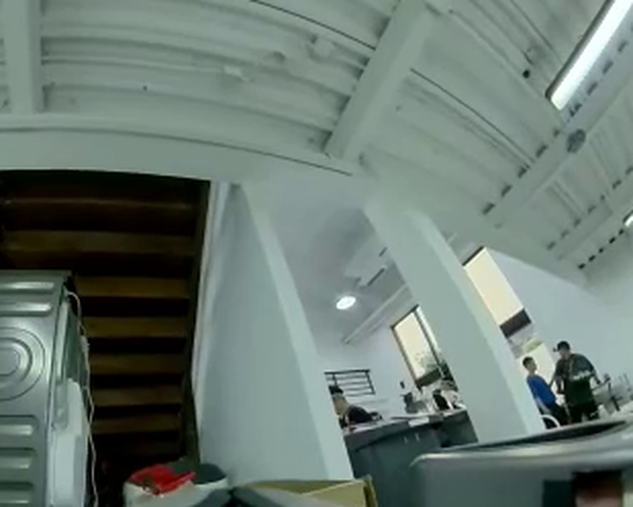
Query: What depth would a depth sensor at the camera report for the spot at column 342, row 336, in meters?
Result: 7.02
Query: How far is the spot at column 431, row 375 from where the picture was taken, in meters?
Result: 6.83
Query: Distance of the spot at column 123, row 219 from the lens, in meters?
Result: 1.55
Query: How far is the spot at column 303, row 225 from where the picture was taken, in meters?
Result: 4.53
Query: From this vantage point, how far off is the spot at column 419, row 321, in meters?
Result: 7.42
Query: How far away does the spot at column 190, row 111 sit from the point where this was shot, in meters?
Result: 1.52
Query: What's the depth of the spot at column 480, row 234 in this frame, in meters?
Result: 2.85
